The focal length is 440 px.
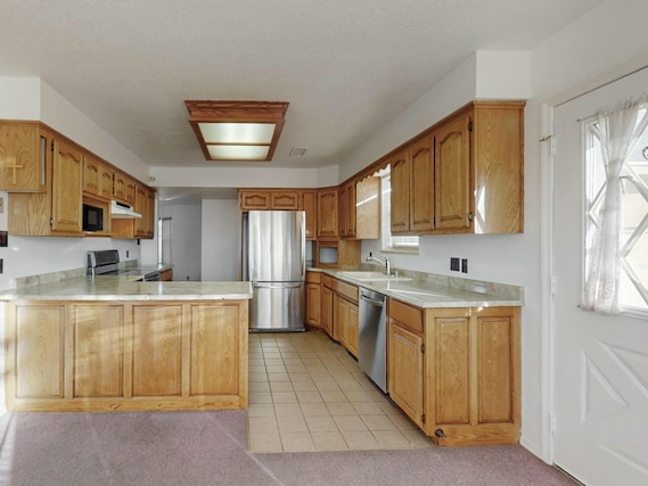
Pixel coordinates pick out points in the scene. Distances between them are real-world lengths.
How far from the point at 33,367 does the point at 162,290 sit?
1.01 metres

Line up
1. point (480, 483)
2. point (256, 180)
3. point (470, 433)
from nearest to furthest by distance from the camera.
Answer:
1. point (480, 483)
2. point (470, 433)
3. point (256, 180)

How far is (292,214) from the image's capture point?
625 centimetres

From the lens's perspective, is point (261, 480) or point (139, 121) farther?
point (139, 121)

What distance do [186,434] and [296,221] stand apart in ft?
12.5

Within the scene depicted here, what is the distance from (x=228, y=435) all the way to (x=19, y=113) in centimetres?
270

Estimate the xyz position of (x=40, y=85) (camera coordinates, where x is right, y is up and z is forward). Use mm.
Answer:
(-2053, 1138, 3158)

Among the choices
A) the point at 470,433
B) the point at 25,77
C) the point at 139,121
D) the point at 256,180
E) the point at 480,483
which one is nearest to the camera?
the point at 480,483

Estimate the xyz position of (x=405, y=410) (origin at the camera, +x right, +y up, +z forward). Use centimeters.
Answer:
(56, -114, 295)

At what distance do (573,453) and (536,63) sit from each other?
220 centimetres

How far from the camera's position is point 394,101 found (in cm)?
355

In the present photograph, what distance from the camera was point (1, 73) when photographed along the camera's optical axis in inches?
120

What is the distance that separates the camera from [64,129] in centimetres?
355

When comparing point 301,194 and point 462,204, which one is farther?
point 301,194

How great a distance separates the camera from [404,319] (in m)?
2.99

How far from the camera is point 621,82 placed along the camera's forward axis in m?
2.02

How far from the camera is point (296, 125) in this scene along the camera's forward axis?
167 inches

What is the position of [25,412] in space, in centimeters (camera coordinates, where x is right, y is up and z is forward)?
(-212, -121, 310)

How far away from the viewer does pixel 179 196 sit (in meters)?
7.56

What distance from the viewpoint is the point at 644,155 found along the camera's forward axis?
190cm

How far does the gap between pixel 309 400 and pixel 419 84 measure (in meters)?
2.55

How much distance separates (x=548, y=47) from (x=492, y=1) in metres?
0.61

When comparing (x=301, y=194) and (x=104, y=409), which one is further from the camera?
(x=301, y=194)
